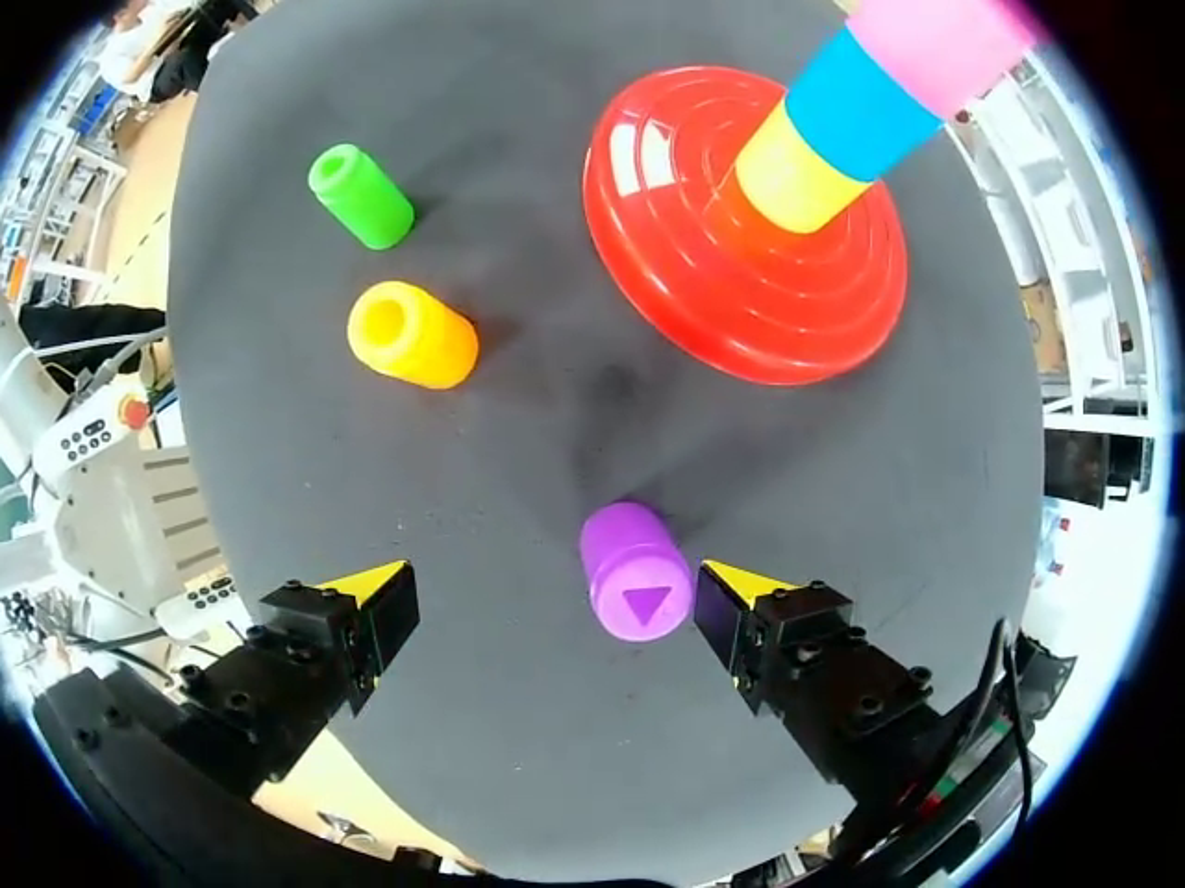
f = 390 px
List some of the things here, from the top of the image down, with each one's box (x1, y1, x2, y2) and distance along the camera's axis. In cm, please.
red round plate: [583, 67, 907, 385], 12.7 cm
yellow cup: [735, 102, 872, 233], 10.2 cm
green cylinder: [307, 144, 415, 250], 9.9 cm
yellow cup: [346, 281, 480, 390], 10.3 cm
purple cylinder: [580, 501, 694, 642], 10.0 cm

